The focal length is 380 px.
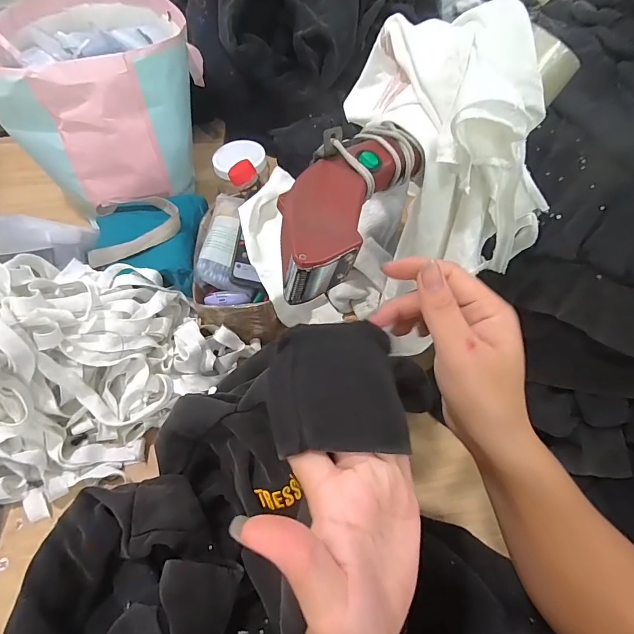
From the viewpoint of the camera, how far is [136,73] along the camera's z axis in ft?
1.620

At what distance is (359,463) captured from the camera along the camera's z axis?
0.666ft

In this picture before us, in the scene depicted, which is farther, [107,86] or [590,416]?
[107,86]

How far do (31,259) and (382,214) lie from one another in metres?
0.443

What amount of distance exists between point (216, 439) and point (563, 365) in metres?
0.389

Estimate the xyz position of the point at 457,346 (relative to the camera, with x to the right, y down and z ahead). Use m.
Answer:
(0.080, 0.017, 0.222)

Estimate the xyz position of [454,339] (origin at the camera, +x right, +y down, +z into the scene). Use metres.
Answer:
(0.079, 0.013, 0.223)

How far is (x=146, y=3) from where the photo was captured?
0.655 metres

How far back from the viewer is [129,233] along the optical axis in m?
0.538

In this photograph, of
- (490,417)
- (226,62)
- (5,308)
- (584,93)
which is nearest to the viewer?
(490,417)

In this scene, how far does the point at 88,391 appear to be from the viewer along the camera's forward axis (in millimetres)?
432

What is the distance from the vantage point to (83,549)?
35.0cm

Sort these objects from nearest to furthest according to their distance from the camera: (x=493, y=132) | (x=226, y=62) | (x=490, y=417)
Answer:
(x=490, y=417) < (x=493, y=132) < (x=226, y=62)

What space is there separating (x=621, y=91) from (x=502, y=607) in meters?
0.560

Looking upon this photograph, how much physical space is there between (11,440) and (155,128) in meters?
0.458

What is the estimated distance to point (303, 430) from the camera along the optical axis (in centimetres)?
20.2

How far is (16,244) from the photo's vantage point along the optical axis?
0.464 m

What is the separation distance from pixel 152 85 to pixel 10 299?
1.152 ft

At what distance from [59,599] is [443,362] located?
0.393m

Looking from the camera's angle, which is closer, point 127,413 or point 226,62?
point 127,413

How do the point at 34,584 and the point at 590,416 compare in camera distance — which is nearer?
the point at 34,584

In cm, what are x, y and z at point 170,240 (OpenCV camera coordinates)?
(-21.3, -11.1, 53.6)

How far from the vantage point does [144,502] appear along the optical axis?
1.202ft
